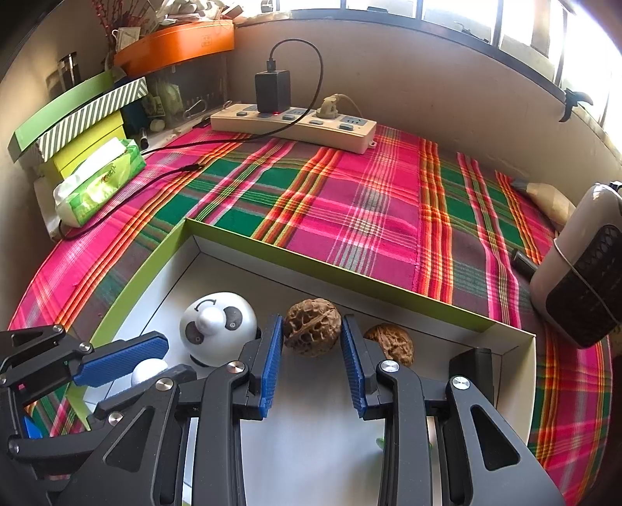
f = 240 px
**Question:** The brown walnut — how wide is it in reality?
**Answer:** About 1.1 in, judging by the image.

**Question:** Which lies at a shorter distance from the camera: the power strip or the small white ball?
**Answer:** The small white ball is nearer.

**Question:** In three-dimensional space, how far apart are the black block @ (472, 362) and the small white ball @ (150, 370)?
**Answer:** Straight line: 6.5 in.

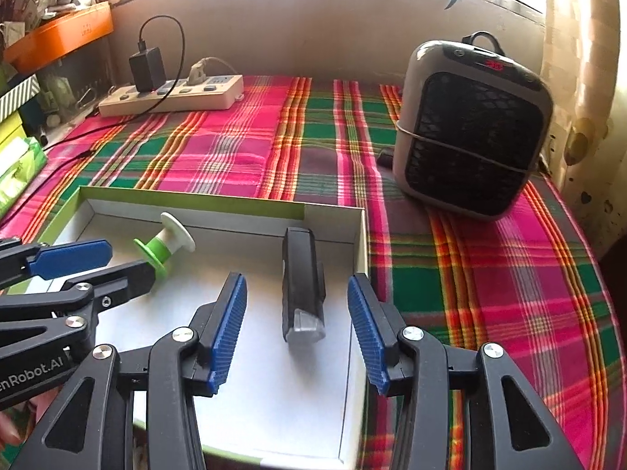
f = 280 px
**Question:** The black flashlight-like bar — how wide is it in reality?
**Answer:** About 0.9 in, judging by the image.

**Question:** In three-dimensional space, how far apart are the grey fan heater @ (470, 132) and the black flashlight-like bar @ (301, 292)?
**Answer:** Straight line: 6.0 in.

